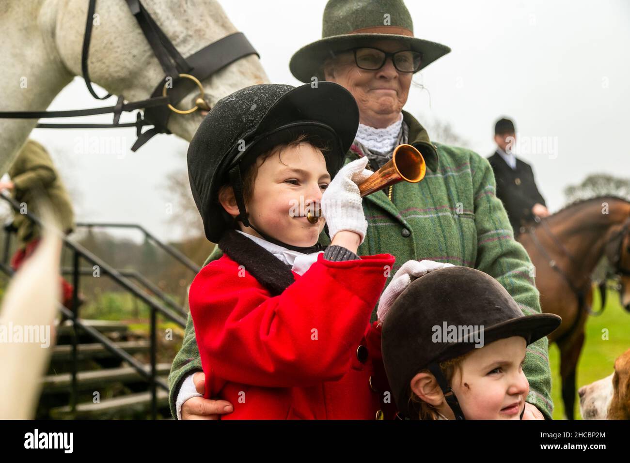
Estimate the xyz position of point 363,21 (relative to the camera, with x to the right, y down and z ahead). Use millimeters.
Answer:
(162, -698, 1999)

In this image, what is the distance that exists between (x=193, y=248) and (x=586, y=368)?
15.4 ft

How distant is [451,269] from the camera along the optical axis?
149 centimetres

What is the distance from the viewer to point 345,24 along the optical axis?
2023 mm

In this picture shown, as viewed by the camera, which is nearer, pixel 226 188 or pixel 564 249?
pixel 226 188

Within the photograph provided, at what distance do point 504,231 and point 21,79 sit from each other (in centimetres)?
210

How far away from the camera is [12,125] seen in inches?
102

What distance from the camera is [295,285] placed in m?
1.32

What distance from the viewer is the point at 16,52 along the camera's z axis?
8.50 ft

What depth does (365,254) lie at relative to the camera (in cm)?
182

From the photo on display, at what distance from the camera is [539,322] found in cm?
141

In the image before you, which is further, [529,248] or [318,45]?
[529,248]

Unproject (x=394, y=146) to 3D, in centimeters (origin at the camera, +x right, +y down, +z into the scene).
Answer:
(26, -27, 194)

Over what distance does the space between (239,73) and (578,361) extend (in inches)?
165

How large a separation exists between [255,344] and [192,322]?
2.03 ft

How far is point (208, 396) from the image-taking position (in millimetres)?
1558

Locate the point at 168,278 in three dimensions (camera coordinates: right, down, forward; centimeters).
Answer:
(-191, 61, 785)

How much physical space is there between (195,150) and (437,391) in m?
0.89

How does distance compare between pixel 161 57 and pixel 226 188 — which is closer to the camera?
pixel 226 188

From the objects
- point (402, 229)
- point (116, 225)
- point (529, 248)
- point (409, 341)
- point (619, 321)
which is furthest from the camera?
point (619, 321)

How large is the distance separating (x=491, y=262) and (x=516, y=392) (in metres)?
0.55

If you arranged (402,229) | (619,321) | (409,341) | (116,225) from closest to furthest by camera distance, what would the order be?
(409,341)
(402,229)
(116,225)
(619,321)

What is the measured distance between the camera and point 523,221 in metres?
5.10
